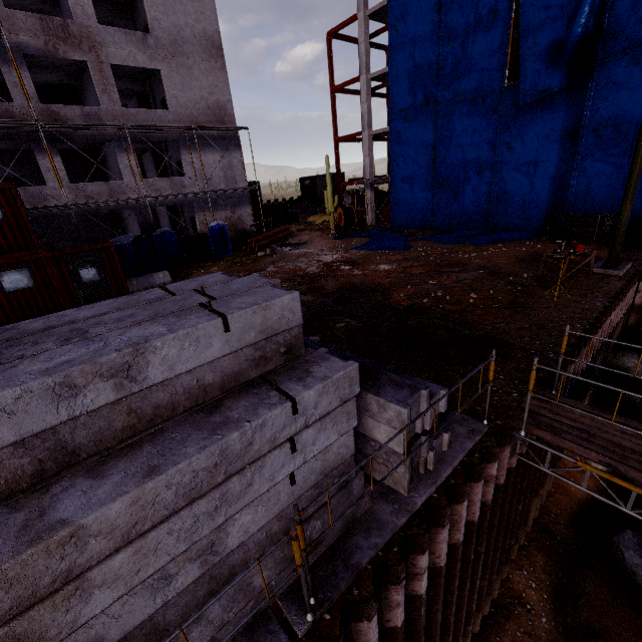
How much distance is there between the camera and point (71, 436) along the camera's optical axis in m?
2.40

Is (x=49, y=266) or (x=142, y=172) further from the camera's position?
(x=142, y=172)

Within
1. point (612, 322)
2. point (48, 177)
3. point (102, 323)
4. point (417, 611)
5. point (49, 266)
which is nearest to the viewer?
point (102, 323)

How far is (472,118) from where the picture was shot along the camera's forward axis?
19.6 meters

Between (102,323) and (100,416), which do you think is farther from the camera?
(102,323)

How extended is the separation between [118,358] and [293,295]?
1.66m

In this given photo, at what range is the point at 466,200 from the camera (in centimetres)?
2138

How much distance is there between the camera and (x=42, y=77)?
68.9 ft

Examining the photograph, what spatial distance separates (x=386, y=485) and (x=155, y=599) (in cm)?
305

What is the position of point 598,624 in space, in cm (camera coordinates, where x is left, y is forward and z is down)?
(-650, 753, 712)

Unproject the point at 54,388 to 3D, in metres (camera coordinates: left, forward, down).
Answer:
(1.86, 2.24, 0.47)

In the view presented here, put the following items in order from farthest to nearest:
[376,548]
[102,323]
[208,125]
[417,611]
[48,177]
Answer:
1. [208,125]
2. [48,177]
3. [417,611]
4. [376,548]
5. [102,323]

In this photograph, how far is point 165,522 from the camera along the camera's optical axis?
2357 millimetres

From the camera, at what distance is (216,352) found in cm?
297

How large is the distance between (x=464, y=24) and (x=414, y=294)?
58.6 ft

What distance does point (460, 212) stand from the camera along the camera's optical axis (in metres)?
21.9

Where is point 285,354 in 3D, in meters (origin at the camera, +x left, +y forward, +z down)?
(0.39, 3.54, 0.37)

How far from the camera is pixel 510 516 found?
23.3ft

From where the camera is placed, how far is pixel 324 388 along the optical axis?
3170mm

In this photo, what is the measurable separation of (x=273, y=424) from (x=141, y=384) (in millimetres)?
1135

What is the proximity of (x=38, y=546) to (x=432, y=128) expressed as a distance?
2596 cm

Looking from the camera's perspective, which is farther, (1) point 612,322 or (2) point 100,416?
(1) point 612,322

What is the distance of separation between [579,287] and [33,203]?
1050 inches
